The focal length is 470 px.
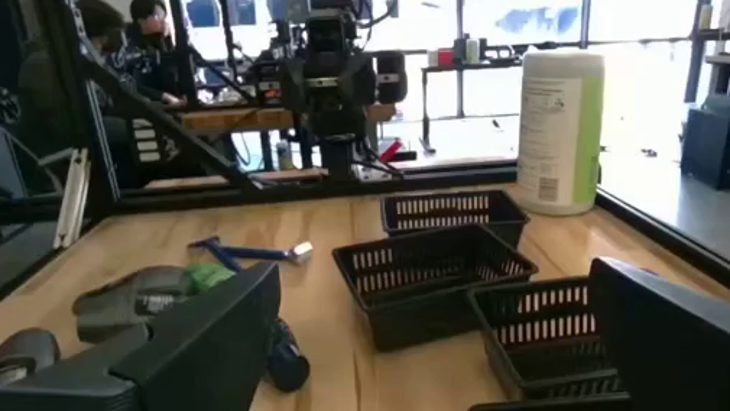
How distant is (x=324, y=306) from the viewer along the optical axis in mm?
454

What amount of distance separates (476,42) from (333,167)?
2877 mm

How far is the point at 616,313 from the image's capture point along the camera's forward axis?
92 mm

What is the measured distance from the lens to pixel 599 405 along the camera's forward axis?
0.244m

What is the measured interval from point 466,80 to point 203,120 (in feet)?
7.240

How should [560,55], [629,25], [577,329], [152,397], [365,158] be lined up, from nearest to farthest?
[152,397] → [577,329] → [560,55] → [365,158] → [629,25]

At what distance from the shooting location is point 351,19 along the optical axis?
55.4 centimetres

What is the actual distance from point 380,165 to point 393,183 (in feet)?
0.161

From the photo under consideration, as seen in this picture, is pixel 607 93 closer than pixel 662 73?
Yes

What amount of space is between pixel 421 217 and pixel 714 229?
256.9 cm

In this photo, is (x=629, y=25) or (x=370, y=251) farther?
(x=629, y=25)

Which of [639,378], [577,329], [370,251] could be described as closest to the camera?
[639,378]

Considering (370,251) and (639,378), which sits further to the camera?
(370,251)

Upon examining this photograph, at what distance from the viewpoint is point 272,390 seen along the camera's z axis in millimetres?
350

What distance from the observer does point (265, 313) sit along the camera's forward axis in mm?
99

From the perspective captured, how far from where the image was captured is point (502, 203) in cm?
57.4

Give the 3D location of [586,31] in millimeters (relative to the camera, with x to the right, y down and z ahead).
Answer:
(1687, -1330, 3468)

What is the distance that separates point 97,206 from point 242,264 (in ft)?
1.088

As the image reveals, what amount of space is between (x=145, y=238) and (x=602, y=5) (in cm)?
378.5

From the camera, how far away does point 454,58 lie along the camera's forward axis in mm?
3332

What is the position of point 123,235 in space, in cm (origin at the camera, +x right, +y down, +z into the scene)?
(-33.1, 4.1, 67.3)

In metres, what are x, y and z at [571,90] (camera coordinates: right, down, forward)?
(0.262, -0.146, 0.577)

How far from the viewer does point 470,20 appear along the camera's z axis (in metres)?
3.501
